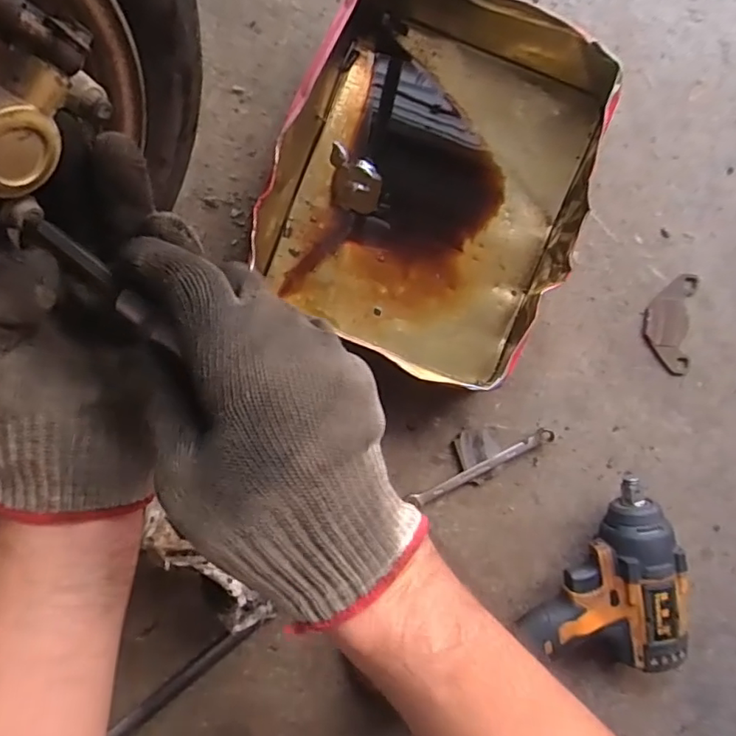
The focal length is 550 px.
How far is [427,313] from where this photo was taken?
1.515ft

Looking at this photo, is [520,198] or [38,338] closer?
[38,338]

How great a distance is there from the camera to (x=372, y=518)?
207mm

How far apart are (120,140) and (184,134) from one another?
0.559ft

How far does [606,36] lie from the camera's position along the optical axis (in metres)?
0.47

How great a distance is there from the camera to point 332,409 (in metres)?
0.20

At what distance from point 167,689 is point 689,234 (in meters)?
0.60

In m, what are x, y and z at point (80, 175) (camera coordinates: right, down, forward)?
(-0.120, -0.081, 0.232)

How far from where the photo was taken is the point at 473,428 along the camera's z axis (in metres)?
0.47

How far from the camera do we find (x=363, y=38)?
0.44 metres

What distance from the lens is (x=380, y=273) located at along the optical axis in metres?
0.46

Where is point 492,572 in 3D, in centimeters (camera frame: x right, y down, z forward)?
(10.9, 18.0, 48.6)

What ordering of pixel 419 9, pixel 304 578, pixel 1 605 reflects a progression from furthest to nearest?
pixel 419 9 → pixel 1 605 → pixel 304 578

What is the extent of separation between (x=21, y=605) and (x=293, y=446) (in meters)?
0.15

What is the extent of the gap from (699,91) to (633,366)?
23.8 centimetres

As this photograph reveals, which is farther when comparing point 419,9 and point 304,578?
point 419,9

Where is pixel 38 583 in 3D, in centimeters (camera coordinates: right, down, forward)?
(-14.3, 9.4, 24.0)

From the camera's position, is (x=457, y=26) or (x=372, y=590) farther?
(x=457, y=26)

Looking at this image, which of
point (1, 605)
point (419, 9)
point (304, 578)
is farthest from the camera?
point (419, 9)

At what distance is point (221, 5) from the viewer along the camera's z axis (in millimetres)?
442

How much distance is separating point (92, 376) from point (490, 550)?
0.36m

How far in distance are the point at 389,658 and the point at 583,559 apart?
347 millimetres

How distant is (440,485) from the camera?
1.566 ft
